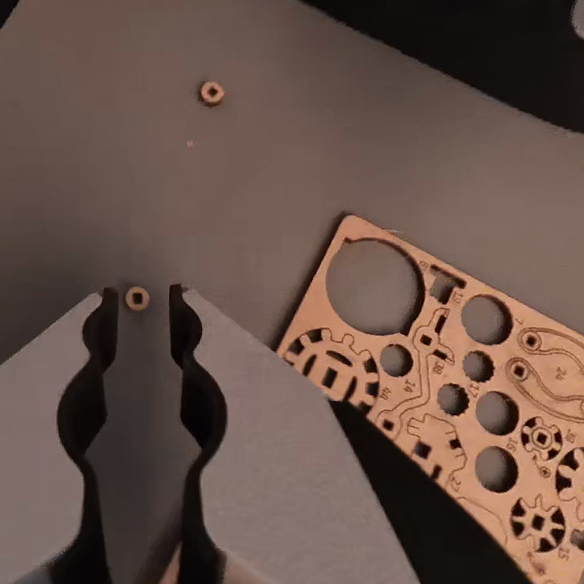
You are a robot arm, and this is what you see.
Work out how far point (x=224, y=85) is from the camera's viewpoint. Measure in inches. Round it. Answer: 8
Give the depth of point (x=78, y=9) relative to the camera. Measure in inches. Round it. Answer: 7
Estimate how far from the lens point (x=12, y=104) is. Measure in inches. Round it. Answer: 7
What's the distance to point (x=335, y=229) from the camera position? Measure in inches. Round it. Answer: 8
